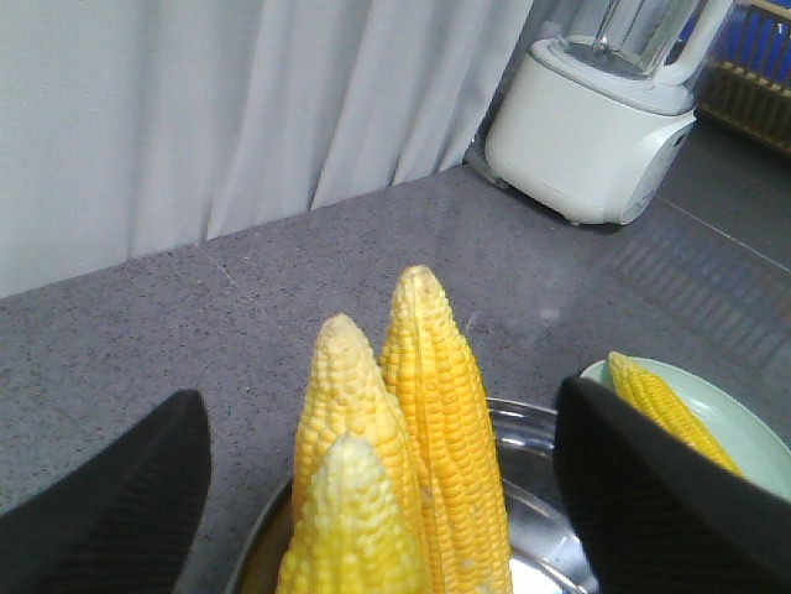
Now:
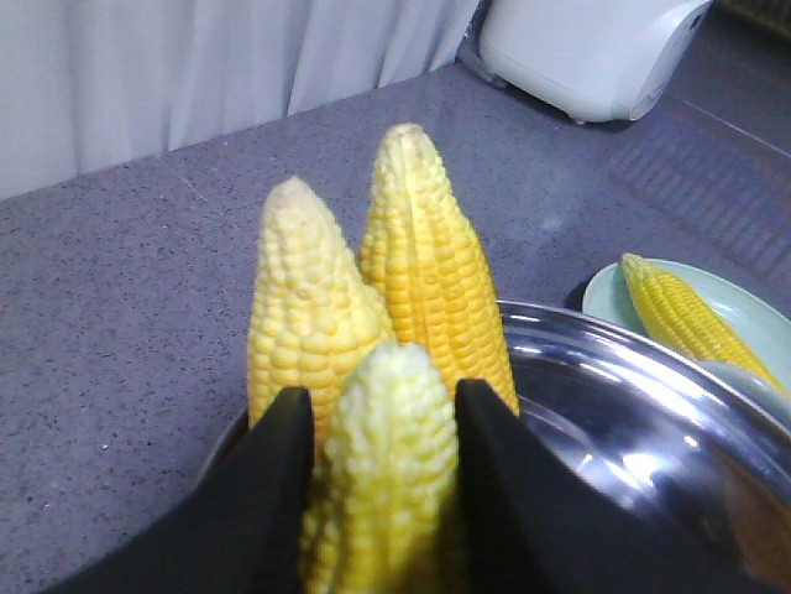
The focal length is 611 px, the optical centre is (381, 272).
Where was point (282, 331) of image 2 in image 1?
[324, 427]
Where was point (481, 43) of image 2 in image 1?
[486, 149]
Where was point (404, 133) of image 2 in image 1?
[416, 273]
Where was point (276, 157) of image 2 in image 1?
[300, 248]
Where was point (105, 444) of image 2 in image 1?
hidden
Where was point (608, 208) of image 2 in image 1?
[599, 305]
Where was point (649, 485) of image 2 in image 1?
hidden
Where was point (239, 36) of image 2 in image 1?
[276, 145]
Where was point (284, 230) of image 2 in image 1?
[332, 354]
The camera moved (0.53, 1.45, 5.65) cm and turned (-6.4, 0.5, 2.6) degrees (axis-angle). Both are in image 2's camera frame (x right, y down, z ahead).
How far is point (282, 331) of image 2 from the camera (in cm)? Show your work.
Match in image 1: (324, 427)
Lens distortion: small
Without the rotation = (324, 427) rotated by (6.4, -0.5, -2.6) degrees = (325, 359)
Disparity in x = 325 - 282 = 43 px
Pixels from centre = 325 - 381 = -56 px
Depth = (focal length * move right - pixels from centre * move ahead) / disparity = (611 * 0.53 - (-56) * 5.65) / 43 = (323.83 - (-316.4)) / 43 = 640.23 / 43 = 14.9 cm
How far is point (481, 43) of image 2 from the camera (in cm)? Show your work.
Match in image 1: (486, 149)
Lens distortion: small
Without the rotation = (486, 149) rotated by (6.4, -0.5, -2.6) degrees = (476, 72)
Disparity in y = 72 - 43 = 29 px
Pixels from centre = 72 - 272 = -200 px
Depth = (focal length * move down - pixels from centre * move ahead) / disparity = (611 * 1.45 - (-200) * 5.65) / 29 = (885.95 - (-1130)) / 29 = 2015.95 / 29 = 69.5 cm
